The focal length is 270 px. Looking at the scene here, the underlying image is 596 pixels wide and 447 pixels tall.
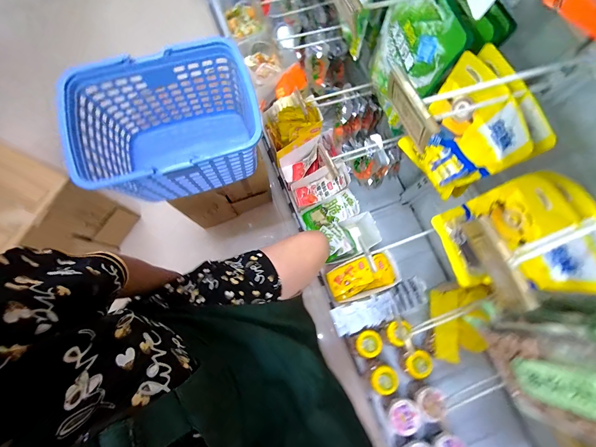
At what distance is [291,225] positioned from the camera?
3.930 feet

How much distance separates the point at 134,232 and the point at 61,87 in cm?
73.6

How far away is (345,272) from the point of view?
3.098 feet

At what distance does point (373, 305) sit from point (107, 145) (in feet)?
2.805

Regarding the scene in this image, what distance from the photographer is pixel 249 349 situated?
0.583 m

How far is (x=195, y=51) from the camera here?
2.071 feet

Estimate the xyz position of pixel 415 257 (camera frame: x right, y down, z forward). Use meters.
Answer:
(0.441, 0.126, 1.014)

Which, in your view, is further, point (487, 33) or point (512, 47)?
point (512, 47)

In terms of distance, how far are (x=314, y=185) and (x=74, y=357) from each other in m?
0.877

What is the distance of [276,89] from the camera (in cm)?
104.2

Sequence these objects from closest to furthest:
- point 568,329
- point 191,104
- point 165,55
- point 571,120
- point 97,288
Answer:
point 97,288, point 568,329, point 571,120, point 165,55, point 191,104

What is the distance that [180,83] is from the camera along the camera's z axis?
2.238 feet

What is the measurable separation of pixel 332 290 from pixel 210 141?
634 mm

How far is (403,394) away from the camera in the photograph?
36.07 inches

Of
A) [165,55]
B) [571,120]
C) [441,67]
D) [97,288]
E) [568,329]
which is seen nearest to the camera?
[97,288]

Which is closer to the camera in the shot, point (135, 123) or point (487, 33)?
point (487, 33)

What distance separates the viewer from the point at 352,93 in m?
0.697

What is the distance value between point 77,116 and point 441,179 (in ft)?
2.510

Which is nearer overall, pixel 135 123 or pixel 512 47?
pixel 512 47

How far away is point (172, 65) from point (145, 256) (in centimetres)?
86.5

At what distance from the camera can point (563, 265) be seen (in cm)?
30.7

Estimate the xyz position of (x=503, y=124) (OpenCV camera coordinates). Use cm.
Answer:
(25.7, -12.4, 33.9)

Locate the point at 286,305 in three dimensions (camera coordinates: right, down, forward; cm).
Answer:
(-2.8, 20.4, 67.2)
